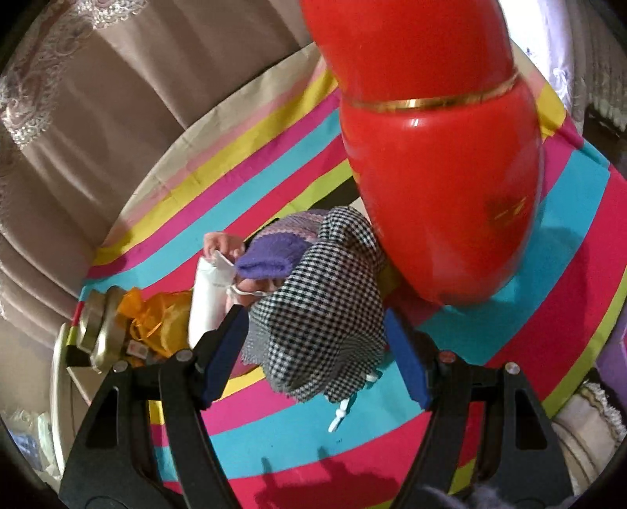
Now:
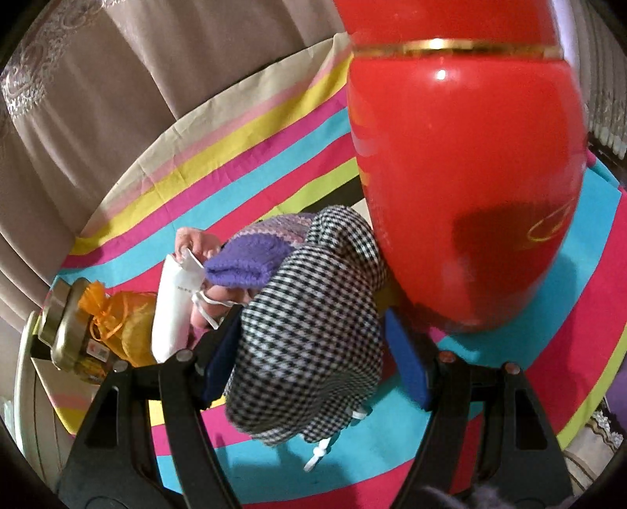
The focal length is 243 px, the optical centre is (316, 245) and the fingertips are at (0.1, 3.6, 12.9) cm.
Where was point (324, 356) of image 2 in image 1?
[338, 329]
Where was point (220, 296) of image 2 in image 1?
[250, 288]
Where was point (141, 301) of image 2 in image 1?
[177, 299]
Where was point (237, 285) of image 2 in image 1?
[265, 277]
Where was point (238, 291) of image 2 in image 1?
[265, 282]
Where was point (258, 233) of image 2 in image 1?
[277, 233]
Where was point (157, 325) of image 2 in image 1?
[193, 319]
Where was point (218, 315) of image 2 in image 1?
[249, 304]
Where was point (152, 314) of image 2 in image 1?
[188, 310]
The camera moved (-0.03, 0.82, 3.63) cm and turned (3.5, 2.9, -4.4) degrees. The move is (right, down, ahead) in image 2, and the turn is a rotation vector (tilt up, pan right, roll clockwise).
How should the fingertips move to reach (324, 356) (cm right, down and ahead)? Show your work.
Same point in image 1: (338, 329)
Lens distortion: too large to triangulate
Depth by eye ≈ 8.9 cm
Right of the camera ≈ 0.3 cm
Down from the camera ≈ 4.5 cm
Offset = (right, down, depth) - fingertips = (0.3, 4.5, 8.9) - (0.1, 3.6, 12.9) = (0.2, 0.9, -4.0) cm
Between the fingers? maybe
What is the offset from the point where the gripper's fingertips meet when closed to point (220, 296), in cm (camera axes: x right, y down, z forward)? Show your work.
Same point in image 1: (250, 288)
Lens distortion: too large to triangulate
Depth by eye ≈ 16.9 cm
Right of the camera ≈ -7.2 cm
Down from the camera ≈ 3.9 cm
Offset = (right, down, depth) - fingertips = (-7.2, 3.9, 16.9) - (0.1, 3.6, 12.9) = (-7.3, 0.3, 4.0) cm
Between the fingers? no
